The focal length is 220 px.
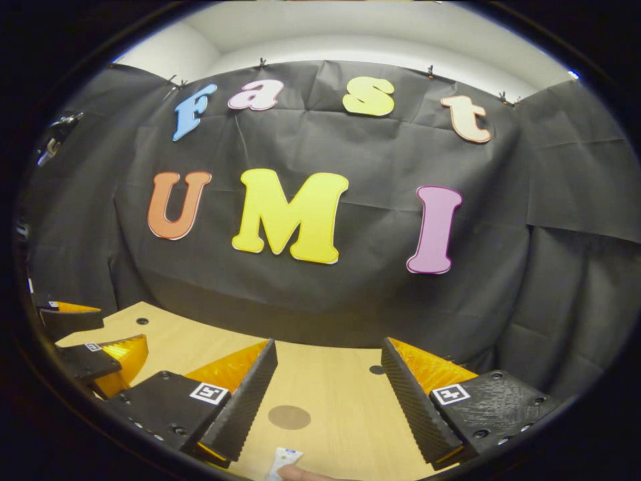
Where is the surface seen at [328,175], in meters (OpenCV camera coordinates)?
(0.022, -0.235, 0.657)

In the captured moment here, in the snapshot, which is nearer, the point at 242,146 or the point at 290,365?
the point at 290,365

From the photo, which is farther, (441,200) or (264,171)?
(264,171)

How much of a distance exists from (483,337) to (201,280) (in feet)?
3.67

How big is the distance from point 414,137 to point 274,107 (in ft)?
1.81

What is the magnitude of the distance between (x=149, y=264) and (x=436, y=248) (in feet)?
3.56

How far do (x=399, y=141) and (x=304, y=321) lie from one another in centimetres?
77.0

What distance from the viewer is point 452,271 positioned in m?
0.61

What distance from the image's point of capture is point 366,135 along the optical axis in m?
0.66

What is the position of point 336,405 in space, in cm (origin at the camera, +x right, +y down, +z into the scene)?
(2.9, 44.4, 36.4)

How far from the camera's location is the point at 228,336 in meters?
0.63

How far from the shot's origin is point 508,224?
576 mm

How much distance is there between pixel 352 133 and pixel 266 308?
0.74 meters

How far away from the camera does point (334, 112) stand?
2.190ft

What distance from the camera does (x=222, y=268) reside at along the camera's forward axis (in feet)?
2.23

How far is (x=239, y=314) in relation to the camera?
2.205 feet

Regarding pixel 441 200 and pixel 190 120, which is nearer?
pixel 441 200

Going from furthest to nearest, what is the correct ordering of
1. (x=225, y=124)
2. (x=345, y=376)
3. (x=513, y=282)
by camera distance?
1. (x=225, y=124)
2. (x=513, y=282)
3. (x=345, y=376)

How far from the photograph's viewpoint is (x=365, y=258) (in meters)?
0.64

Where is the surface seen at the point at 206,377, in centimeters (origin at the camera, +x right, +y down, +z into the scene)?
(-6.1, 7.9, 7.8)

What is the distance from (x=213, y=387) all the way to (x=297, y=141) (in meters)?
0.77

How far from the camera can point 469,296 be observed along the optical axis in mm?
605

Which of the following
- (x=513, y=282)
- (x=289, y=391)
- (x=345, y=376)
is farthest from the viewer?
(x=513, y=282)
